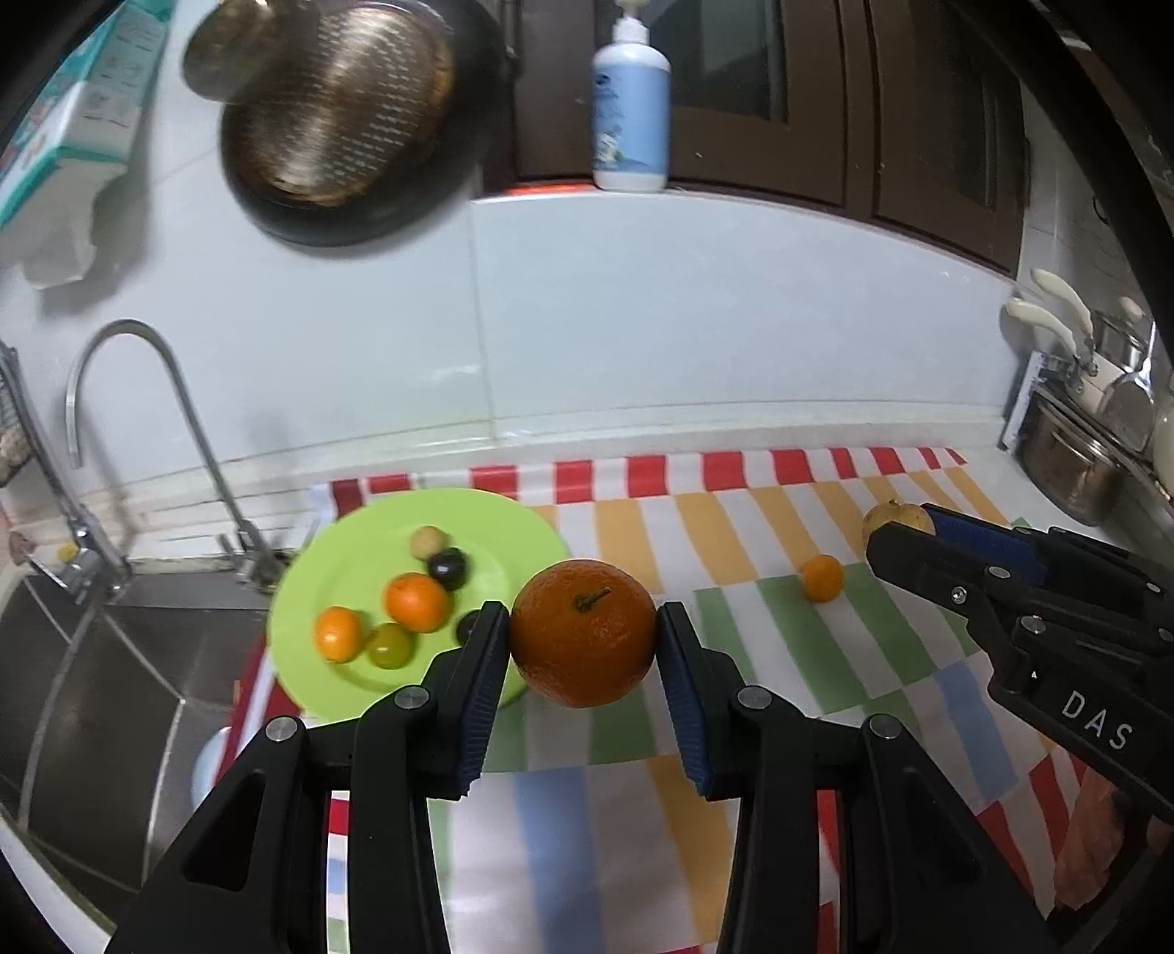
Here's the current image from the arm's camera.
I'm about to grab the large orange @ (580, 621). How wide is it?
A) 35 mm
B) 70 mm

A

The striped cloth and the round lime-green plate: which one is nearer to the camera?
A) the round lime-green plate
B) the striped cloth

B

